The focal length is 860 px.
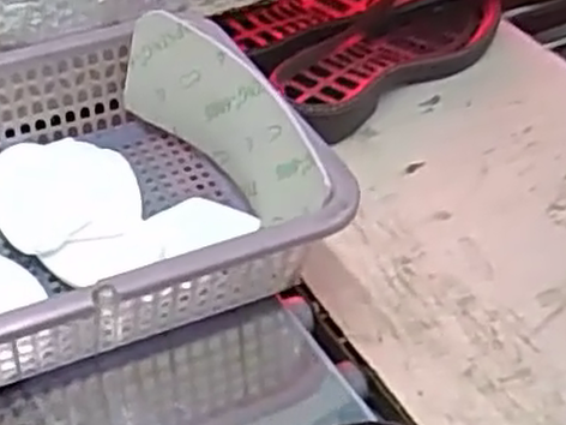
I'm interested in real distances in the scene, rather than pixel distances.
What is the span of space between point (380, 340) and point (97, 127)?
0.253m

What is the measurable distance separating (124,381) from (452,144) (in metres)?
0.330

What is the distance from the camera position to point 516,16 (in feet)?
2.788

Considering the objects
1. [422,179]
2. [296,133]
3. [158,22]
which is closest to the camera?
[296,133]

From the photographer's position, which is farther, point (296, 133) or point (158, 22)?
point (158, 22)

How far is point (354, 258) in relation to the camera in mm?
605

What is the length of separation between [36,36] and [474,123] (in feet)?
1.141

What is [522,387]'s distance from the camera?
54.0 cm

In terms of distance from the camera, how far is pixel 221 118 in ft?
1.911

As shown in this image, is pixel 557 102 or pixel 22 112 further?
pixel 557 102

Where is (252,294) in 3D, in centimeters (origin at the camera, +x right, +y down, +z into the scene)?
(-2.0, 4.9, 52.2)

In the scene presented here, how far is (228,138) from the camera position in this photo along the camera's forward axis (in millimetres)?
583

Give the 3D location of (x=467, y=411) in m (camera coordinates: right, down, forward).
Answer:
(0.102, 0.114, 0.524)

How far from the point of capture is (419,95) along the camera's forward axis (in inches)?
29.02

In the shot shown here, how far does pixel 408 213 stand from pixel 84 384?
267mm

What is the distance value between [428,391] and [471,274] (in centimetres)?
10.2

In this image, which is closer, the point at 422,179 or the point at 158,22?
the point at 158,22

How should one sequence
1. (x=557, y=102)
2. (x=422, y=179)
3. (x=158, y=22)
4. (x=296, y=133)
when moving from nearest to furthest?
(x=296, y=133) → (x=158, y=22) → (x=422, y=179) → (x=557, y=102)

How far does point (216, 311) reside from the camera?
51.6 centimetres

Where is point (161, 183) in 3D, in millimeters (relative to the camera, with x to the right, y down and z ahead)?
(-87, -21, 603)

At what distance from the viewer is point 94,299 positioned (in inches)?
16.79

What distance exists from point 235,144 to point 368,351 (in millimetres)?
157

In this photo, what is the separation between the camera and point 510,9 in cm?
84.2
